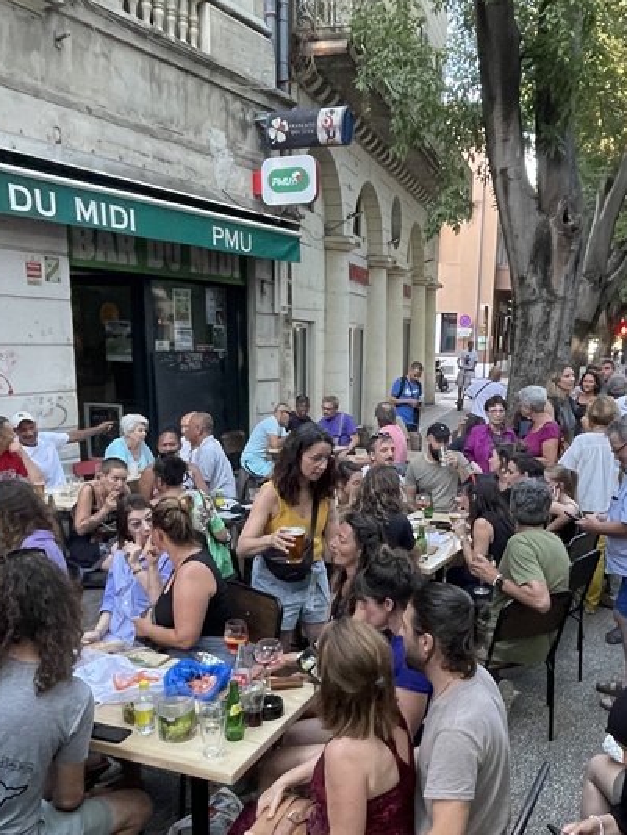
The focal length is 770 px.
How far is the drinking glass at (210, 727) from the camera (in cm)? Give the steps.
Edge pixels: (209, 701), (216, 759)
Real span: about 23.3 cm
Span in pixels = sqrt((216 - 209)^2 + (759 - 701)^2) = 58 px
Distance from the camera = focal length * real span / span in pixels = 770 * 23.3 / 58 = 309.3 cm
